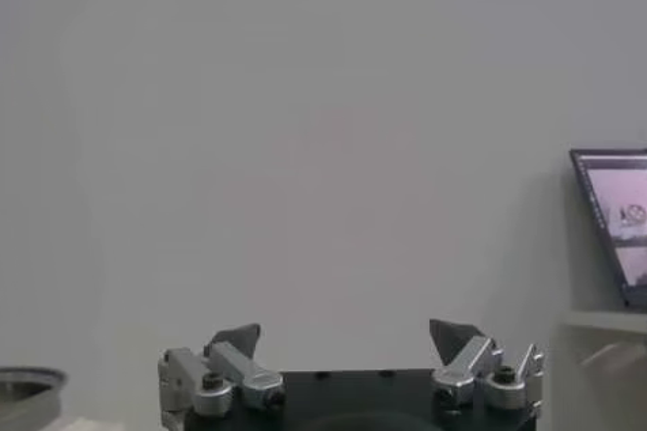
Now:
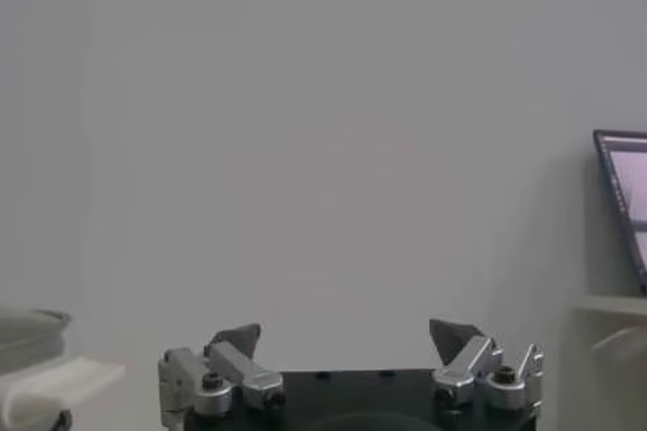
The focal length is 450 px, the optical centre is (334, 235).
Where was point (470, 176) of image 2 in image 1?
[454, 199]
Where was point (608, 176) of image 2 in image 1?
[586, 193]
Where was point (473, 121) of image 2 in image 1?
[454, 146]
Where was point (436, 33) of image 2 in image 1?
[414, 62]
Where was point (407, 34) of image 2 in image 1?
[385, 64]
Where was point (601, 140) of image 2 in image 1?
[578, 159]
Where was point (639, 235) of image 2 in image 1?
[620, 250]
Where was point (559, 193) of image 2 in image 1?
[540, 212]
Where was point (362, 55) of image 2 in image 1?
[342, 86]
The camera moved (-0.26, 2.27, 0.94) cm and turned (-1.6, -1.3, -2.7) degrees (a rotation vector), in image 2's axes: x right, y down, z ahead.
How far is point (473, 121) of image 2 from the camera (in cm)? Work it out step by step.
Match in image 1: (454, 146)
Lens distortion: small
With the camera's turn undone = (454, 146) rotated by (1.6, 1.3, 2.7) degrees = (470, 138)
Disparity in y = 138 - 121 = 17 px
Pixels from centre = 138 - 235 = -97 px
Depth = (focal length × move down - pixels from centre × move ahead) / disparity = (450 × 2.27 - (-97) × 0.94) / 17 = (1021.5 - (-91.18)) / 17 = 1112.68 / 17 = 65.5 cm
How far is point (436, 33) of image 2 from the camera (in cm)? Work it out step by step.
Match in image 1: (414, 62)
Lens distortion: small
With the camera's turn undone = (414, 62) rotated by (1.6, 1.3, 2.7) degrees = (434, 51)
Disparity in y = 51 - 33 = 18 px
Pixels from centre = 51 - 235 = -184 px
Depth = (focal length × move down - pixels from centre × move ahead) / disparity = (450 × 2.27 - (-184) × 0.94) / 18 = (1021.5 - (-172.96)) / 18 = 1194.46 / 18 = 66.4 cm
